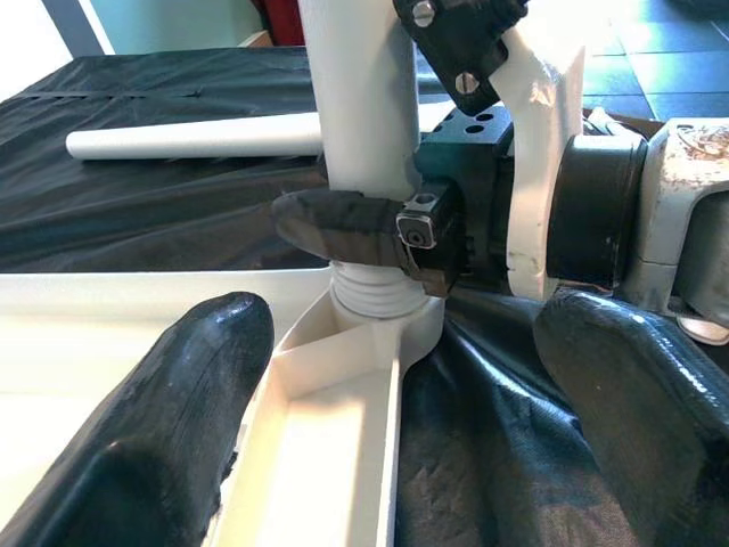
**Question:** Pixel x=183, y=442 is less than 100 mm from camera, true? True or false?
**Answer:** True

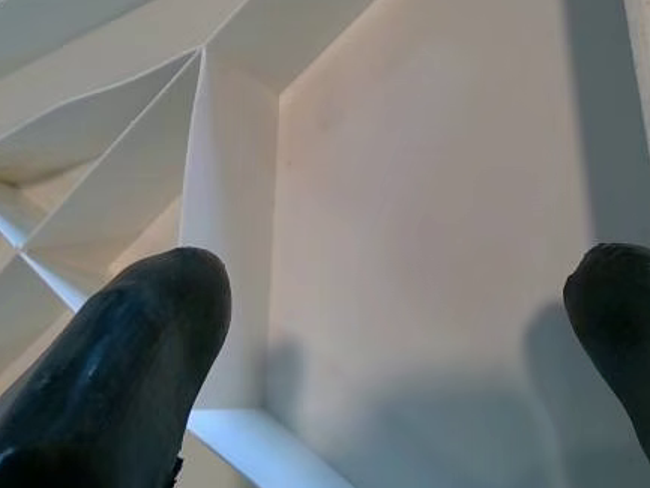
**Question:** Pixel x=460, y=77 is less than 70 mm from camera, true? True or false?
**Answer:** False

